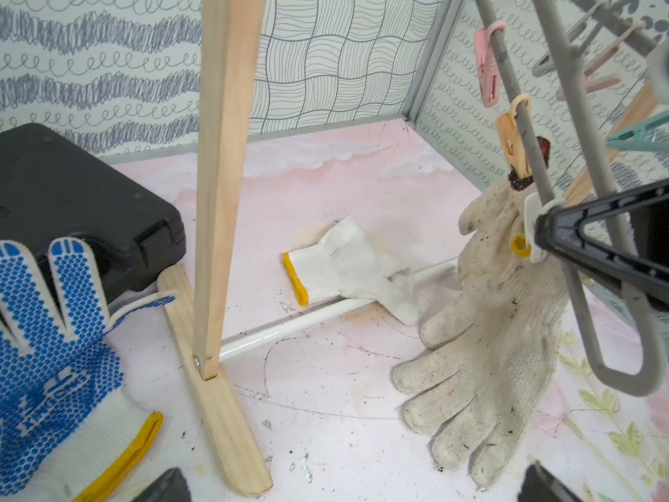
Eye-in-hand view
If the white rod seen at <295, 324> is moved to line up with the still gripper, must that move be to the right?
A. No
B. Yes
B
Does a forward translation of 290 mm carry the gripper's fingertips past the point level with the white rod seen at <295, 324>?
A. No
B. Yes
B
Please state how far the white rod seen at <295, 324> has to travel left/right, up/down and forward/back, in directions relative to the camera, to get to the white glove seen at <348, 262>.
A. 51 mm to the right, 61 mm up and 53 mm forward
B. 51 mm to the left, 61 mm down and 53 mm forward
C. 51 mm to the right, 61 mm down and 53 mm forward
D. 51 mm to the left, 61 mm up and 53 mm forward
A
